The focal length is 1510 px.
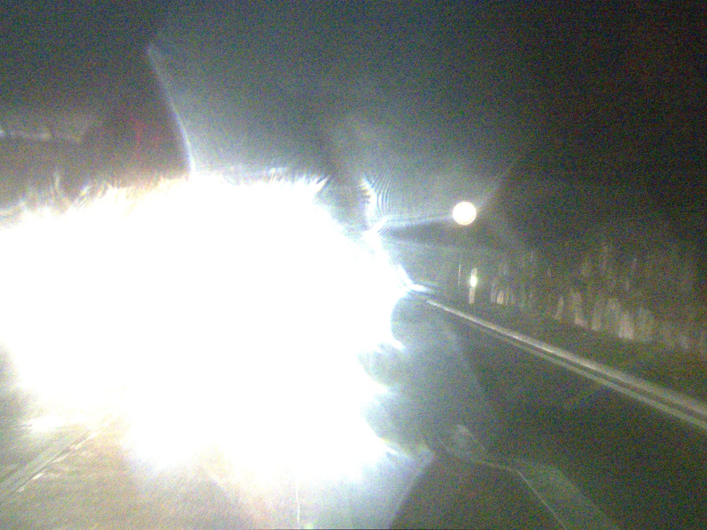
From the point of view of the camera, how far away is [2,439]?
12.0 m

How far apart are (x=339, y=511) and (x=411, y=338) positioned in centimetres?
3153

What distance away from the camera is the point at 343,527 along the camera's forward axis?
8.43 metres

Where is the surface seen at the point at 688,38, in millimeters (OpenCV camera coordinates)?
(6322, -4237, 28501)

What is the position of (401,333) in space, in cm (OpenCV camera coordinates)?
(129, 181, 4047)

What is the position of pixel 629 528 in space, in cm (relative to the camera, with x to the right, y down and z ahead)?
(157, 149, 861)

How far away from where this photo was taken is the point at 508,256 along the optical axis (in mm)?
40323

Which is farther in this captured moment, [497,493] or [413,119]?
[413,119]

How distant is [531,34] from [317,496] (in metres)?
41.5

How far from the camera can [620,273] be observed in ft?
78.4

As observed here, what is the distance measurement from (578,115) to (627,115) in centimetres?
135

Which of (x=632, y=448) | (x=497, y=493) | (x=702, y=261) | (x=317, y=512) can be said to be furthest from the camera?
(x=702, y=261)

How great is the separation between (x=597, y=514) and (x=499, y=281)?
31.6 m

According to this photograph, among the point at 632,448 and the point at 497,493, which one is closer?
the point at 497,493

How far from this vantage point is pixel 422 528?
838 centimetres

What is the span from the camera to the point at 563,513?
353 inches

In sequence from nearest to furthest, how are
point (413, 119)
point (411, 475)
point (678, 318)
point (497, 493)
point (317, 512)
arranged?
point (317, 512) < point (497, 493) < point (411, 475) < point (678, 318) < point (413, 119)

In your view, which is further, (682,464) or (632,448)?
(632,448)

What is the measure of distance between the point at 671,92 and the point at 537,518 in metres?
26.7

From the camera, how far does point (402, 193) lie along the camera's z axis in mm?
40429

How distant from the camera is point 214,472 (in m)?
10.3

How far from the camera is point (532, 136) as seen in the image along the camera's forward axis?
1948 inches

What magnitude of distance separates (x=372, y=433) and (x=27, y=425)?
295cm
